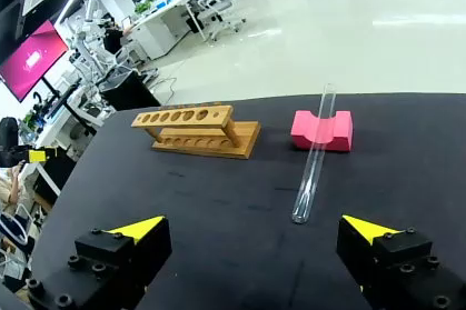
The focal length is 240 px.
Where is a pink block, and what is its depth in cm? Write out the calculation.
Location: (335, 129)
Opposite edges: (291, 130), (352, 131)
Size in the image = sqrt((352 - 291)**2 + (131 - 130)**2) = 61 px
Physical size ~ 8.1 cm
Distance = focal length * physical size / size in the image = 240 * 8.1 / 61 = 31.9 cm
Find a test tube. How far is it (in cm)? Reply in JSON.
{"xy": [313, 168], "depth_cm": 31.3}
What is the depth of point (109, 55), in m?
2.801
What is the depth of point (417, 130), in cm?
28.0
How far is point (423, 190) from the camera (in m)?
0.229
